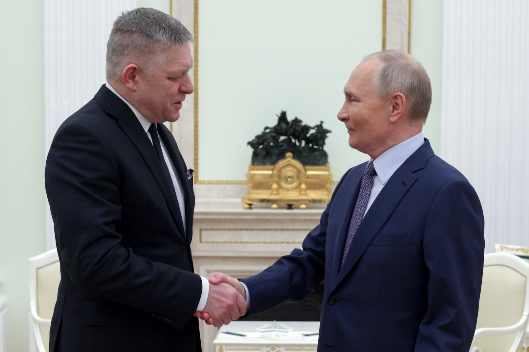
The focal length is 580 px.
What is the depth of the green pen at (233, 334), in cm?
403.1
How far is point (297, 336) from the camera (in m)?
3.982
